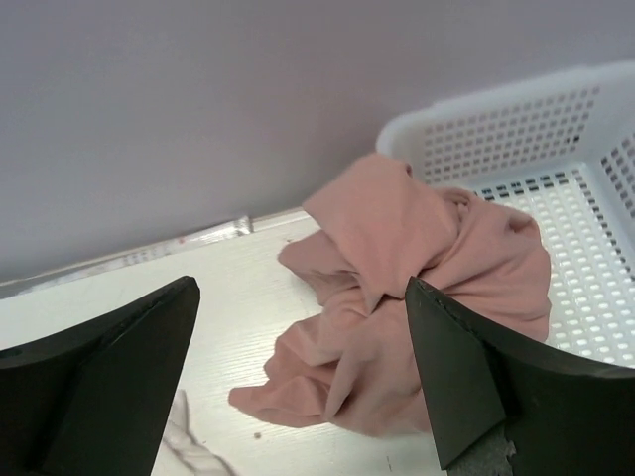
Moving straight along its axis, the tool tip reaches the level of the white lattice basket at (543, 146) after 0.251 m.
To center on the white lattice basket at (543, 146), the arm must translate right.
